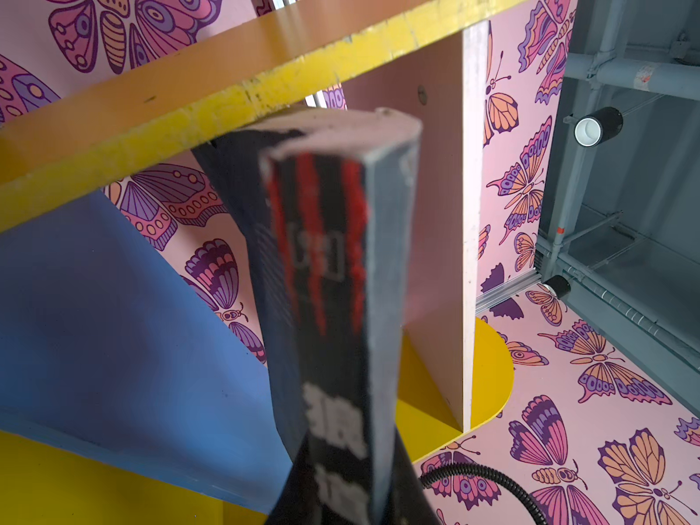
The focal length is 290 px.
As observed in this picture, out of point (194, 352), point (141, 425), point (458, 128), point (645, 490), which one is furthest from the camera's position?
point (645, 490)

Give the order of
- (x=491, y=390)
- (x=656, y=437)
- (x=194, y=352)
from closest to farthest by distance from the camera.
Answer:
(x=194, y=352), (x=491, y=390), (x=656, y=437)

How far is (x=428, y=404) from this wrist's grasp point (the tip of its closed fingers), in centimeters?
42.4

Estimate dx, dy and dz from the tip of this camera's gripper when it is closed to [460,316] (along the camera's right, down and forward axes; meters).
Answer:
(0.093, -0.006, 0.153)

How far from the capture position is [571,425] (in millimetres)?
696

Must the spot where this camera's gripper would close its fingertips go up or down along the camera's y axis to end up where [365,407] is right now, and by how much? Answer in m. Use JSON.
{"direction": "up", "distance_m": 0.024}

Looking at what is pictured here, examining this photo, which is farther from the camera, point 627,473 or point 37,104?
point 627,473

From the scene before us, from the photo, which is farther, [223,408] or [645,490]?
[645,490]

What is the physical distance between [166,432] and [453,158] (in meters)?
0.279

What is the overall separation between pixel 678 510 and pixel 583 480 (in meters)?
0.147

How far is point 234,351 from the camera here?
0.415m

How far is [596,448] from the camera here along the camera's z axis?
0.658 meters

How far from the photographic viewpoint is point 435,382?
0.485m

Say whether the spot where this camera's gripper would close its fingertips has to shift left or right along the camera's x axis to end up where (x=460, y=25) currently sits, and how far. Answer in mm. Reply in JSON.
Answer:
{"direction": "right", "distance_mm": 43}

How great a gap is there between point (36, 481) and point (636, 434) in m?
1.006

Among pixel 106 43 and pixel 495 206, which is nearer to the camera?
pixel 106 43

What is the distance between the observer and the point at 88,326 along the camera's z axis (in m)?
0.199

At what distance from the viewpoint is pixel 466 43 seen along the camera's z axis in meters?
0.116

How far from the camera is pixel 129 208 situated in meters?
0.479

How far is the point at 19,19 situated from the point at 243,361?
0.462 m

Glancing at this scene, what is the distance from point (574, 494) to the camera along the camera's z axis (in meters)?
0.620

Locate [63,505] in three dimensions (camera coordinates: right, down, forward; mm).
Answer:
(-258, 205, 271)

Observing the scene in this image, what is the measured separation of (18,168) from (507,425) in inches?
35.42

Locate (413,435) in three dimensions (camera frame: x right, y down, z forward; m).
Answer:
(0.095, 0.242, 0.445)

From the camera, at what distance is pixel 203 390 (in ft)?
1.002

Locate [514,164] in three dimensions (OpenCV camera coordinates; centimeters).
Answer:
(40.2, -22.5, 71.1)

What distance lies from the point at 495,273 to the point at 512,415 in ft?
1.236
